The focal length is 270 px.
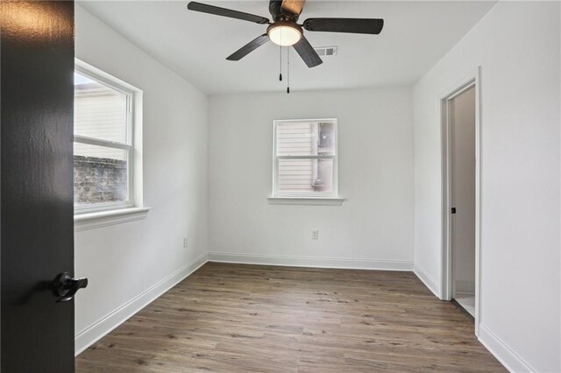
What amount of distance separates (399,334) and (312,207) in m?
1.98

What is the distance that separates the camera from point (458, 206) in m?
2.92

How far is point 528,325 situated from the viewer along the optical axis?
1.64 metres

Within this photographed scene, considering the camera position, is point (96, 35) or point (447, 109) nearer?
point (96, 35)

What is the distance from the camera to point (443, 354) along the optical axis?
76.4 inches

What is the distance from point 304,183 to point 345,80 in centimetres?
149

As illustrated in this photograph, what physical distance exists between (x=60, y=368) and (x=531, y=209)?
236 cm

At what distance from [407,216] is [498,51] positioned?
227 cm

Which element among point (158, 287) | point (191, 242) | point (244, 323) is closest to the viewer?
point (244, 323)

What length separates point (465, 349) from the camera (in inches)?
78.4

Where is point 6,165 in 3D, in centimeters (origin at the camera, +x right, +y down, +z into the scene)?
(-67, -5, 66)

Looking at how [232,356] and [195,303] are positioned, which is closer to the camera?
[232,356]

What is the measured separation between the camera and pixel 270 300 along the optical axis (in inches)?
110

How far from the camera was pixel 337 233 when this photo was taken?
3820mm

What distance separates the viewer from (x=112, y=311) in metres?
2.26

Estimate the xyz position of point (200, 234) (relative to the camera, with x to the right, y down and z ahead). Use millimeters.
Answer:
(-1157, 689, 3881)

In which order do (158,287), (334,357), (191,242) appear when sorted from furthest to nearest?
(191,242)
(158,287)
(334,357)

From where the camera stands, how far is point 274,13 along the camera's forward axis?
6.10ft

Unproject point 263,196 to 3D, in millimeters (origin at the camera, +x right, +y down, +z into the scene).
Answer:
(-253, 149, 3982)

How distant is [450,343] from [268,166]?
2.84 meters

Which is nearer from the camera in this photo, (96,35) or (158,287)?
(96,35)

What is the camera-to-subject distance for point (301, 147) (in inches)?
155

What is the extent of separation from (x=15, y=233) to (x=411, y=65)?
3424 millimetres
